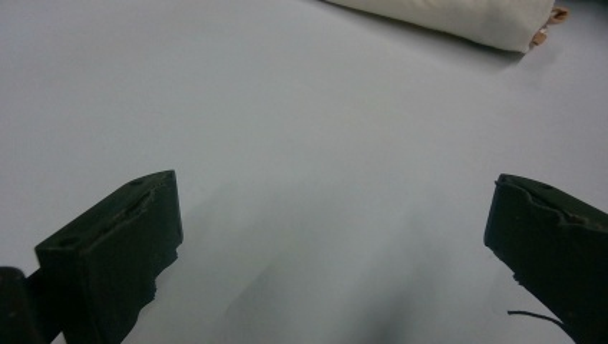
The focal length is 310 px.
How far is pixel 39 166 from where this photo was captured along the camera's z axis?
0.151 metres

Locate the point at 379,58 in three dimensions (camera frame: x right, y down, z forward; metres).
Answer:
(0.052, -0.079, 0.215)

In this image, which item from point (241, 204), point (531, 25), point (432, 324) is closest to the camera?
point (432, 324)

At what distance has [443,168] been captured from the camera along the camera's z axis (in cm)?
15.8

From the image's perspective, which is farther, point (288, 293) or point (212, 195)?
point (212, 195)

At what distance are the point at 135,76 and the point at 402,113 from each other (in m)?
0.166

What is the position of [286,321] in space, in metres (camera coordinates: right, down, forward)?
(-0.007, 0.054, 0.112)

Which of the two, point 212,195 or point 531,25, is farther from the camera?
point 531,25

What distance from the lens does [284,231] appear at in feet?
0.438

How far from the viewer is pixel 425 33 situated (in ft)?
0.780

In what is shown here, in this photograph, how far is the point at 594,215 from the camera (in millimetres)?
64

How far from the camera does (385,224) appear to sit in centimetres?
13.7

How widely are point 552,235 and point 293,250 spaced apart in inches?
3.42

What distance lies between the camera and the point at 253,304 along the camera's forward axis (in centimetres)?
11.6

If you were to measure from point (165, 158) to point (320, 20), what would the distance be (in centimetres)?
16.5

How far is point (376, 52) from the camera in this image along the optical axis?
21.9cm

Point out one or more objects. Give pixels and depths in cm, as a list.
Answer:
- bag [458, 17]: 21.7 cm

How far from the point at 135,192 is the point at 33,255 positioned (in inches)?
3.50
